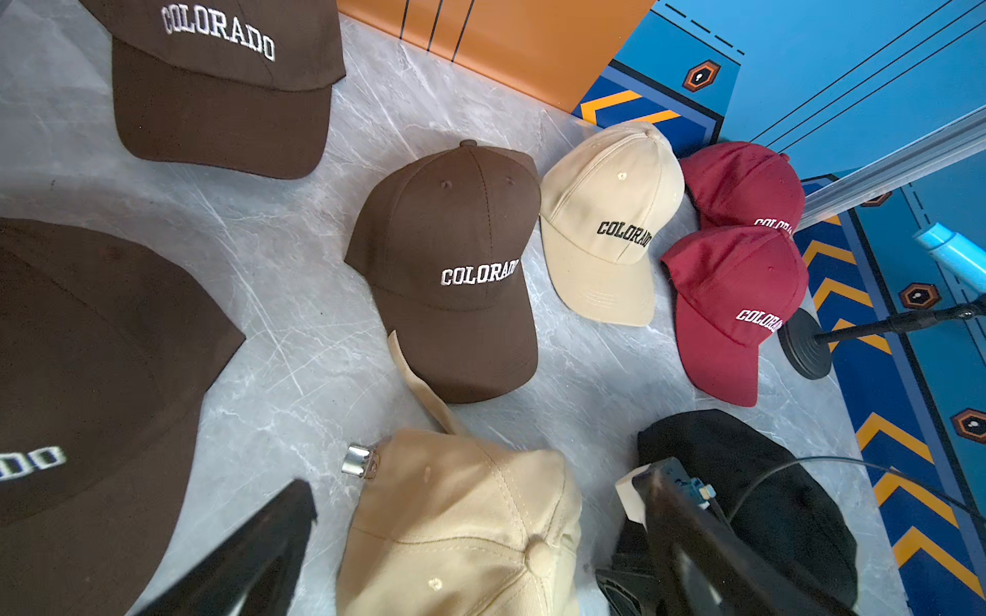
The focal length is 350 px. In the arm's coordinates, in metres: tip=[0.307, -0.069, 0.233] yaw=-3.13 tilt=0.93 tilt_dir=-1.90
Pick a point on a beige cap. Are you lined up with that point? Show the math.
Beige cap: at (614, 187)
Where the gripper would land if it went straight down: (379, 468)
Error right in the picture ~ 0.220 m
Error up in the picture ~ 0.267 m
Picture right, in the arm's axes = (cos(yaw), sin(yaw)) = (cos(-3.13), sin(-3.13)) = (-1.000, -0.012)
Picture up, in the arm's axes = (-sin(yaw), cos(yaw)) = (0.012, -1.000)
Move = error right * picture right + error up * picture up = 0.220 * (-1.000, -0.012) + 0.267 * (0.012, -1.000) = (-0.217, -0.270) m
Target = tip + move = (0.307, -0.069) + (-0.217, -0.270) = (0.090, -0.339) m
Length of the move = sqrt((-0.217)**2 + (-0.270)**2) = 0.346 m
Lined up (within 0.02 m)? 0.346 >= 0.02, so no
